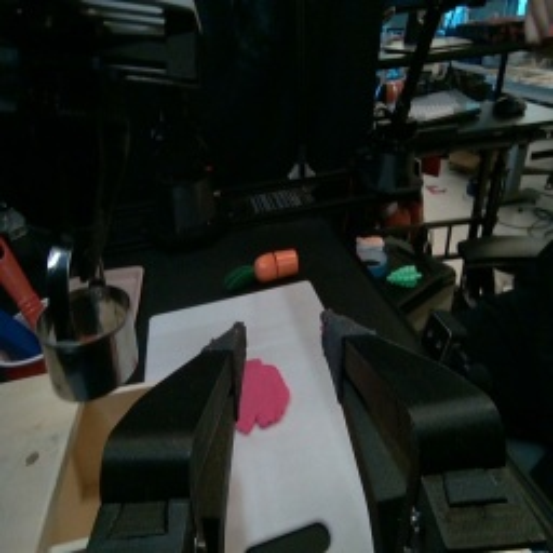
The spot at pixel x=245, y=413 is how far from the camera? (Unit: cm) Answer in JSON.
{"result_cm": 37.9}
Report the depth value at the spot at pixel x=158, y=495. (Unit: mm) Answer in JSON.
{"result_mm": 69}
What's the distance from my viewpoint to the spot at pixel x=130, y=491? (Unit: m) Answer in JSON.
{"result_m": 0.069}
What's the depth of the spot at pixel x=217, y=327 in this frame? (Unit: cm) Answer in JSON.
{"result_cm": 49.7}
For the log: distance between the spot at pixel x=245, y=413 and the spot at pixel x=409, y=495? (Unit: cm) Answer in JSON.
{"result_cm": 31.9}
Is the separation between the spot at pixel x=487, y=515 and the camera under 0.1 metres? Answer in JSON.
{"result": true}
